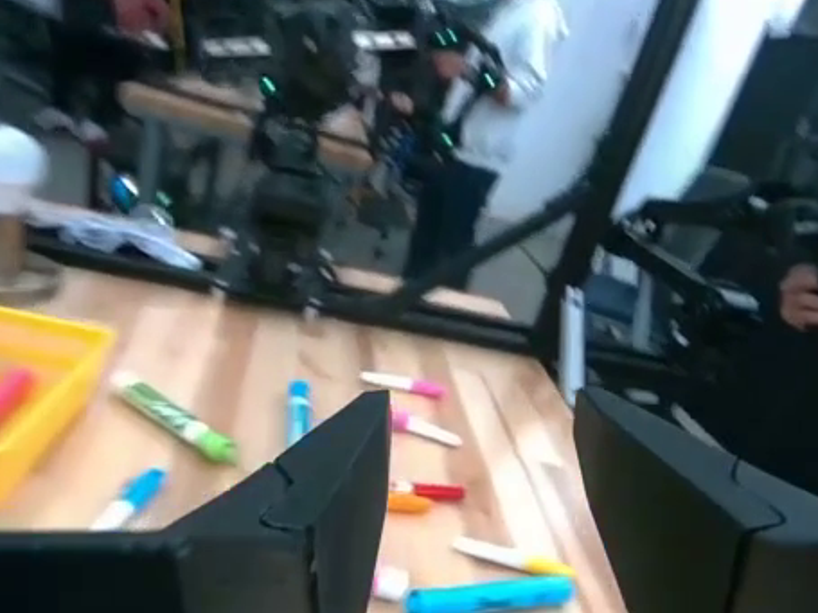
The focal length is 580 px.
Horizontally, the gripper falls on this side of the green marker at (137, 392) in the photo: right
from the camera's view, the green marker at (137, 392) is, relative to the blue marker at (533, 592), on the left.
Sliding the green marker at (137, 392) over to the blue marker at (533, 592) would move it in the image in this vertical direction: down.
